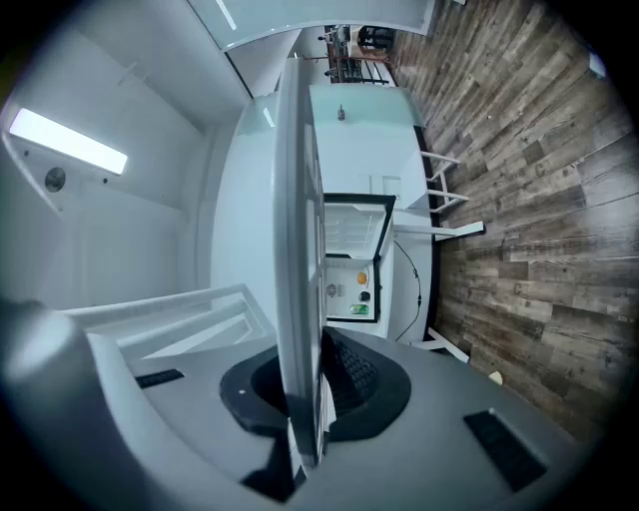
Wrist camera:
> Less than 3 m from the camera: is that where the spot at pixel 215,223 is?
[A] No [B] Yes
B
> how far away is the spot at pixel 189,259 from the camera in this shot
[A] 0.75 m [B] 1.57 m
B
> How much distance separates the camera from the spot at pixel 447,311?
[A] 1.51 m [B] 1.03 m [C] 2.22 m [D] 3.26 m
B
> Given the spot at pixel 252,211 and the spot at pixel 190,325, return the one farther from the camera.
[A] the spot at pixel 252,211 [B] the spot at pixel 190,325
A
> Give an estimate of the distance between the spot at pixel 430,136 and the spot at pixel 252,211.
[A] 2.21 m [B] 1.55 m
A
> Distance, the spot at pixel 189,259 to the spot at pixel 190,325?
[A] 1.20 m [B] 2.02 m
A
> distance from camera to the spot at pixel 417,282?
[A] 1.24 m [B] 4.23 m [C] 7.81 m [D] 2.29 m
A
